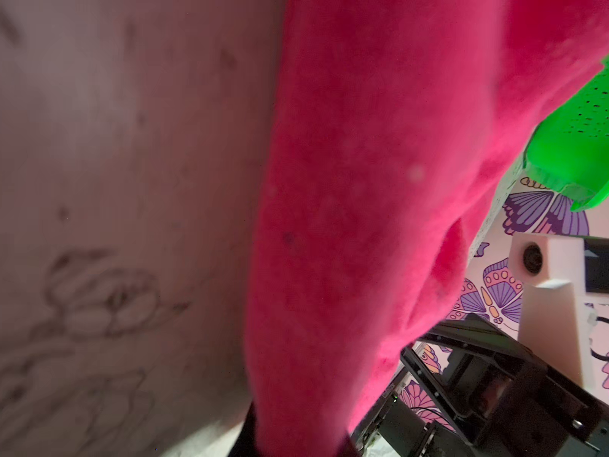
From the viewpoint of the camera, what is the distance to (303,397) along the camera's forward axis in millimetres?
65

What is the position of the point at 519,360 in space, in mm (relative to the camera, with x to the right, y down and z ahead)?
(131, 75, 162)

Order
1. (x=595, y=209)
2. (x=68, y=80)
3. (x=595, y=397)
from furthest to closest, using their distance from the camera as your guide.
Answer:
1. (x=595, y=209)
2. (x=595, y=397)
3. (x=68, y=80)

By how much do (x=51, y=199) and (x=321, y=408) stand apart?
67mm

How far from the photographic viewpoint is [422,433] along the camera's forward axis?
1.376ft

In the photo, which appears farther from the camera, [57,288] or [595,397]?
[595,397]

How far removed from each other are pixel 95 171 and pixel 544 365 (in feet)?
0.752

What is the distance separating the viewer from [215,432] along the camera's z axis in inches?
3.43

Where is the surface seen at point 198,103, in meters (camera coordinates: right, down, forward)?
(-0.016, -0.018, 0.038)

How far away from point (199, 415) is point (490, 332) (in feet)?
0.617

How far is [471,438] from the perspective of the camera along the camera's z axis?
0.162m

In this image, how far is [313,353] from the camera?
0.210ft

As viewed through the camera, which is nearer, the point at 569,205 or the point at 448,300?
the point at 448,300

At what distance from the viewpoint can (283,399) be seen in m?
0.066

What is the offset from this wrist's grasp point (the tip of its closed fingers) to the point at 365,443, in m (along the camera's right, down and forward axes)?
(0.100, 0.271, 0.322)

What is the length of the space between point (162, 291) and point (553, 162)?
0.484 metres

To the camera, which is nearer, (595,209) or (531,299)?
(531,299)

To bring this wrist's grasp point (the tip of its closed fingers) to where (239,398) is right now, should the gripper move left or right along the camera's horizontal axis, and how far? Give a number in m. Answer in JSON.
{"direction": "left", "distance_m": 0.019}

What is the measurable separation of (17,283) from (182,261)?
2.1cm

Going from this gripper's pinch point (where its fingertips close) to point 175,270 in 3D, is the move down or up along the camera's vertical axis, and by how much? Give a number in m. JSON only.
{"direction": "up", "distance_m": 0.041}

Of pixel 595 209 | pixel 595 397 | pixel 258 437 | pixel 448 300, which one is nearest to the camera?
pixel 258 437

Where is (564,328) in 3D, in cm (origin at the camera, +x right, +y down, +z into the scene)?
(15.2, 5.4, 15.7)

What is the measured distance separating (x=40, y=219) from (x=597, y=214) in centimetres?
72.2

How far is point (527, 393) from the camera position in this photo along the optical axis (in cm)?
15.6

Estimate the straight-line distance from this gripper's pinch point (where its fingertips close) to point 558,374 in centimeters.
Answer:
17.0

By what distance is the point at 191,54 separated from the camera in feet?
0.113

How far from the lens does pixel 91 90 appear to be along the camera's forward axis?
3.0 centimetres
